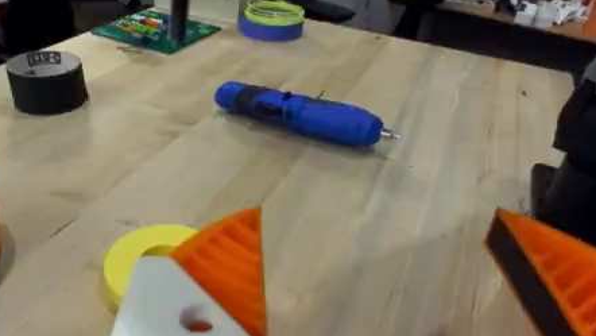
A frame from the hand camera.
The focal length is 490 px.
From where the picture was taken, the point at <250, 22> is about 86.5 cm away.
From where the picture was taken, the point at <440, 232> is about 46.5 cm away.
From where the picture was taken, the point at <95, 277> is about 36.3 cm away.
From where the picture was taken, the point at <332, 88> is about 72.8 cm away.
